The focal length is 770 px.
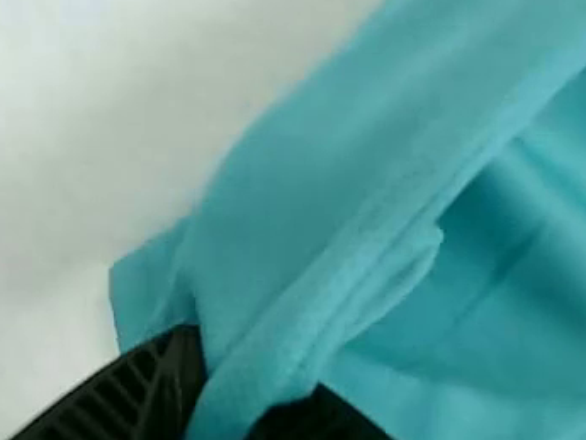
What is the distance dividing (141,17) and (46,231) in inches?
2.12

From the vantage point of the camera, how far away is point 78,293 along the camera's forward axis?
0.179m

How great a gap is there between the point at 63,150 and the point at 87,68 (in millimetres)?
19

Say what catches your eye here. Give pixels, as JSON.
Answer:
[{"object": "teal shirt", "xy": [505, 175]}]

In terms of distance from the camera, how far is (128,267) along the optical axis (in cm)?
17.6

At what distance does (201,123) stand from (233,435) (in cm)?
8.0

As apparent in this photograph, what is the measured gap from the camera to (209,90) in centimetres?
16.8

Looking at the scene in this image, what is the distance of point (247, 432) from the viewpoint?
0.360 ft

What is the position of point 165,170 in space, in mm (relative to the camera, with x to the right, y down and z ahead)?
(-29, -11, 172)

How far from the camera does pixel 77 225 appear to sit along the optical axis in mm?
176

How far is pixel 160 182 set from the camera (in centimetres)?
17.3

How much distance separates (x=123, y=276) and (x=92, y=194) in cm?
2.0

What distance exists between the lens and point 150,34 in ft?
0.545

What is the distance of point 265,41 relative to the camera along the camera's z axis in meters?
0.165

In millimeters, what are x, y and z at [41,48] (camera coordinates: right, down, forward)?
(-55, -38, 168)
